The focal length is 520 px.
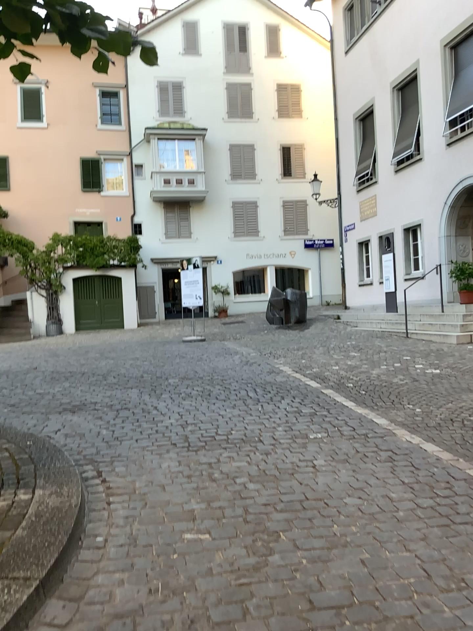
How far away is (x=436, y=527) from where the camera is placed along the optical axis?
2.96 metres

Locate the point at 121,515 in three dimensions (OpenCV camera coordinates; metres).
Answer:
(-0.66, 1.20, 3.03)

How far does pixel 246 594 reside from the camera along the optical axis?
90.2 inches

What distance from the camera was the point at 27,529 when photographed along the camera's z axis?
8.70 ft

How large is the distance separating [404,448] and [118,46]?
3.67 meters

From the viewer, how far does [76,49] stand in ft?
9.97

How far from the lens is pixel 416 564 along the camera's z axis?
8.40ft

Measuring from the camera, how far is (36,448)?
13.2 feet

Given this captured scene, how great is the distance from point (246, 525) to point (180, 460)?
1.19 metres

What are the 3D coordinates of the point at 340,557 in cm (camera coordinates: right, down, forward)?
(52, 123, 260)

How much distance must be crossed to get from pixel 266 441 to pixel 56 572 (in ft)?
7.86

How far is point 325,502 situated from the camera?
3.25 metres

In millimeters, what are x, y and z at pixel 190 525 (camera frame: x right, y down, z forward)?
(-255, 1207, 2924)

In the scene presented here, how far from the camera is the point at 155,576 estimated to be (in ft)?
7.88

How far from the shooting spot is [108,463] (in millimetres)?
3945
